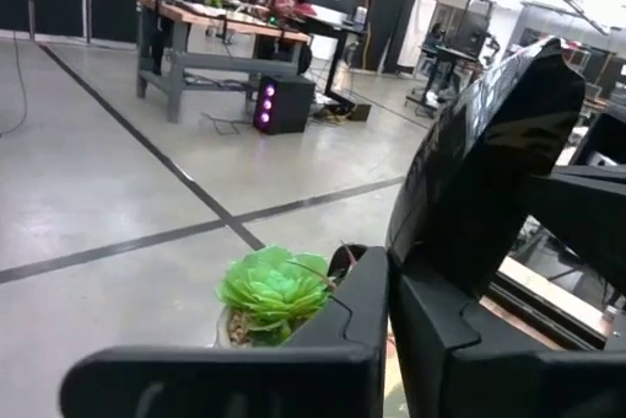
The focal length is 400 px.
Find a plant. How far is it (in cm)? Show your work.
Pixel: (274, 288)
Edge pixels: (241, 314), (322, 257)
Size in the image = √((322 − 241)² + (314 − 257)²) = 99 px
True size ≈ 8.7 cm
Depth = focal length × true size ÷ size in the image = 400 × 8.7 ÷ 99 = 35.2 cm
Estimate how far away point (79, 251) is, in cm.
166.7
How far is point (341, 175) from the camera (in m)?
3.226
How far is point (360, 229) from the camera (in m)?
2.537
